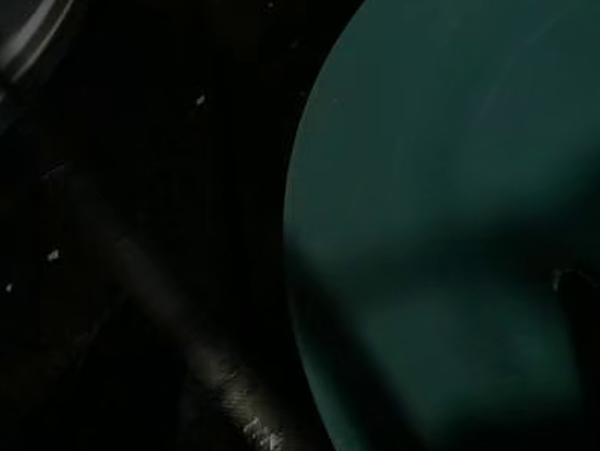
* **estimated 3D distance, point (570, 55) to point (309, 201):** 2.9 inches.
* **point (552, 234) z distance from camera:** 4.8 inches.
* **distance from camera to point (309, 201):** 5.3 inches.
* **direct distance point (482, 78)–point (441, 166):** 1.1 inches.
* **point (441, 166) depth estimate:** 5.4 inches.
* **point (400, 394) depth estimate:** 4.2 inches.
